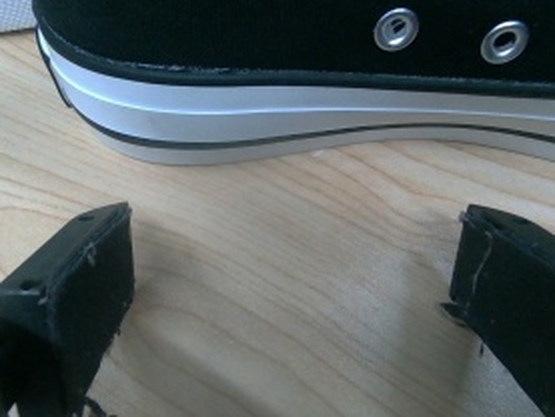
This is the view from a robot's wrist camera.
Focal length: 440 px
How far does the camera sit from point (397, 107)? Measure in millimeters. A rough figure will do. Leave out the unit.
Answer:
103
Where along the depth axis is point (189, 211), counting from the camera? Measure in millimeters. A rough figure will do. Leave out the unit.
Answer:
113
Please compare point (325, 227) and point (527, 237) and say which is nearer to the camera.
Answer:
point (527, 237)
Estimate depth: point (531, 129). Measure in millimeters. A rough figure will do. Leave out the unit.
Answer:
110
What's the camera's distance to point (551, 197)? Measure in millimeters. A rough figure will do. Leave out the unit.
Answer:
120
